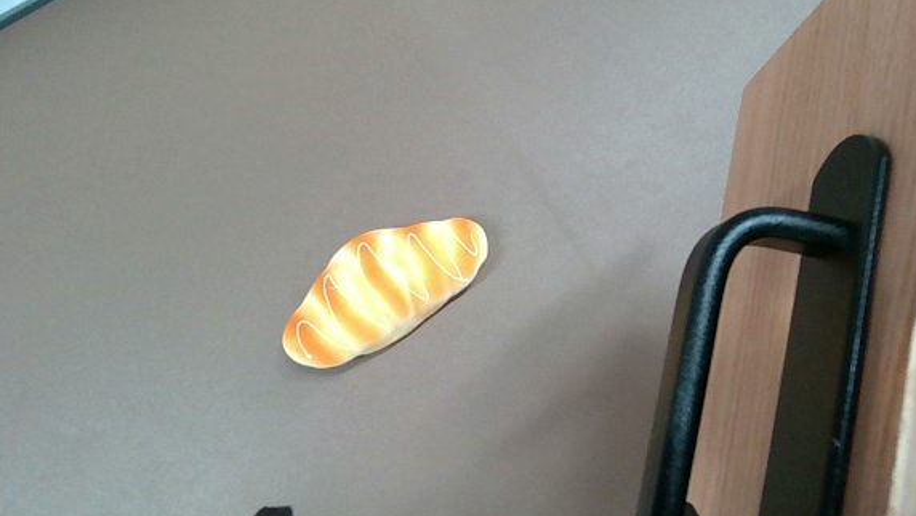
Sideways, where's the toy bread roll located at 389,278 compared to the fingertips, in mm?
left: 59
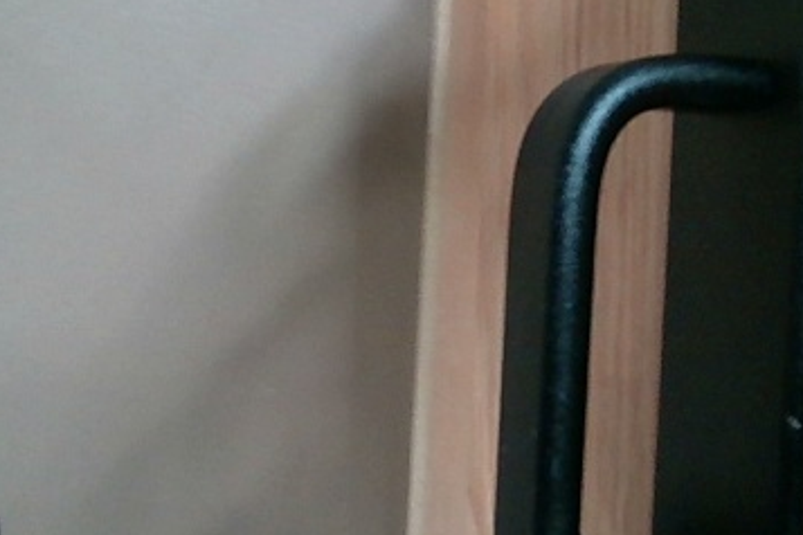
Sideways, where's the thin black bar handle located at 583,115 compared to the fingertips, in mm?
right: 48
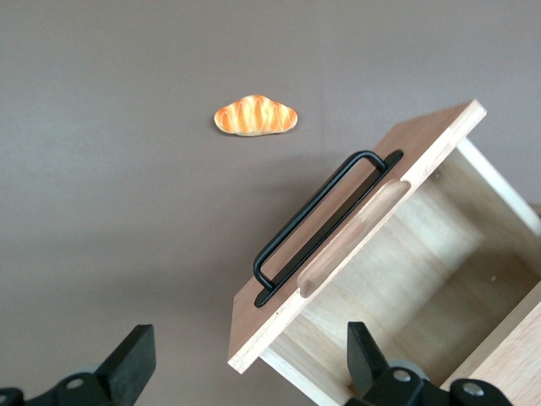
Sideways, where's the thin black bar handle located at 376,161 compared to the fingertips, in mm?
right: 111
